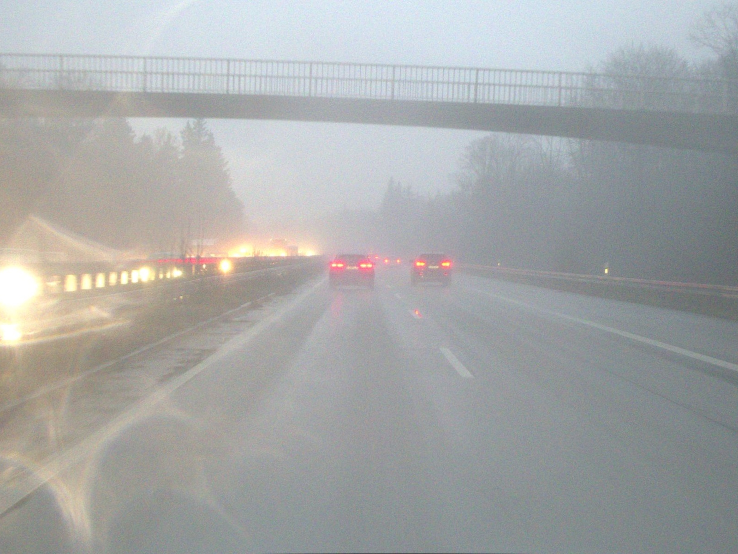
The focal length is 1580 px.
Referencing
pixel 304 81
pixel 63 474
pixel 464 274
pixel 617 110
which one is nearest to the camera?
pixel 63 474

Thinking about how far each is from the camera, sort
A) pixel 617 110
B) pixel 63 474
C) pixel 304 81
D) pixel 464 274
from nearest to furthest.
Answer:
pixel 63 474 → pixel 617 110 → pixel 304 81 → pixel 464 274

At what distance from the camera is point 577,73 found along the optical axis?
42.1m

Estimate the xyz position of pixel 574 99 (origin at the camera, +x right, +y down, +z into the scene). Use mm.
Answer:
(5490, -4699, 42116)

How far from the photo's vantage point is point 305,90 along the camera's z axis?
139 feet

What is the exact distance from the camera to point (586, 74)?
4230 cm

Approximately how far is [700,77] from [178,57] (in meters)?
14.0

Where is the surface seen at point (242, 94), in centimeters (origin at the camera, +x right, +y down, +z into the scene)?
(-337, -482, 4215)

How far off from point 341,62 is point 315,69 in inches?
27.6

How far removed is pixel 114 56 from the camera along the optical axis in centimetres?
4224

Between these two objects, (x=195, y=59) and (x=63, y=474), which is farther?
(x=195, y=59)

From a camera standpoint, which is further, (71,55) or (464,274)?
(464,274)

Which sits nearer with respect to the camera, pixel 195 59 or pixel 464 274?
pixel 195 59

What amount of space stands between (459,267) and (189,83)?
35.2 meters

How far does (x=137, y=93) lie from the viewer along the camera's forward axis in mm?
42146

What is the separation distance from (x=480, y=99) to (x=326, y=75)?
18.1 ft

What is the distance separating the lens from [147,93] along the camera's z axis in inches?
1662

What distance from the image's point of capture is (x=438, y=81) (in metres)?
45.9

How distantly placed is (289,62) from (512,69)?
5.96 metres

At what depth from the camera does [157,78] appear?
138 ft

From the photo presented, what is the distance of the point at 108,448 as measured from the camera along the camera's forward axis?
12.4 m

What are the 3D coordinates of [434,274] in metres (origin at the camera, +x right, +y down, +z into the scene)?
(3.15, -0.12, 75.88)

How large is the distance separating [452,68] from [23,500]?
110ft
